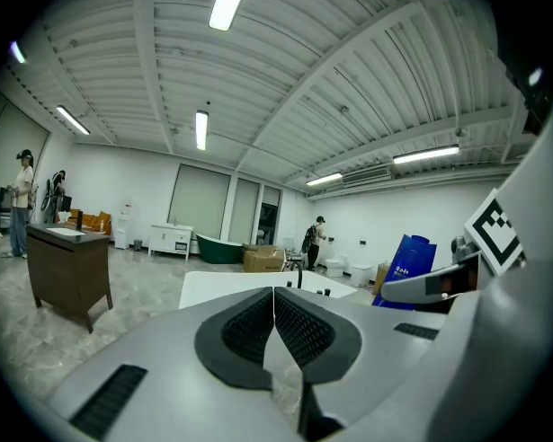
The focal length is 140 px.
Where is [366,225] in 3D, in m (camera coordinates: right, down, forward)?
(2.446, 0.124, 3.329)

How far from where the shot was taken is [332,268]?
3.376 m

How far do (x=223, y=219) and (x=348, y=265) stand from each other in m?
3.854

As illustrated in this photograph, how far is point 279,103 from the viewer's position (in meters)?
1.609

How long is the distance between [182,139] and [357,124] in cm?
361.2

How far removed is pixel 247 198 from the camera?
13.686 feet

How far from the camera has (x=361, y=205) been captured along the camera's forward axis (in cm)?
354.1

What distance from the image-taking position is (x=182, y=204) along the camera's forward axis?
3245 millimetres

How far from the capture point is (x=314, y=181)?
3478 mm

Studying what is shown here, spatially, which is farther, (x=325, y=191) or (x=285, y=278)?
(x=325, y=191)

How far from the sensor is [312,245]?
12.255 feet

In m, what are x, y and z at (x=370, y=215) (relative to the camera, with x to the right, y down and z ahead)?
(2.530, -0.169, 3.284)

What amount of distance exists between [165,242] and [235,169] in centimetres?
264.3

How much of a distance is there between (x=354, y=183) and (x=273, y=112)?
266.0cm

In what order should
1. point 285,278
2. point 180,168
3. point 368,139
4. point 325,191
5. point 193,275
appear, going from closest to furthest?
point 193,275, point 285,278, point 368,139, point 180,168, point 325,191

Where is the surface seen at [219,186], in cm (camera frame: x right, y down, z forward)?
(-166.4, -103.1, 376.0)

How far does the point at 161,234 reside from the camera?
2502 millimetres

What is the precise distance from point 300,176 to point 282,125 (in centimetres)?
177.0

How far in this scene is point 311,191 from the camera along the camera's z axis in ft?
16.165

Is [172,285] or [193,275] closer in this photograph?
[193,275]

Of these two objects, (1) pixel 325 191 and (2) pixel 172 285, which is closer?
(2) pixel 172 285

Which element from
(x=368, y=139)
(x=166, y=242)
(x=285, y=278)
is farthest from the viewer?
(x=166, y=242)

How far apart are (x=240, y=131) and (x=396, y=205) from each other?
385.8 centimetres
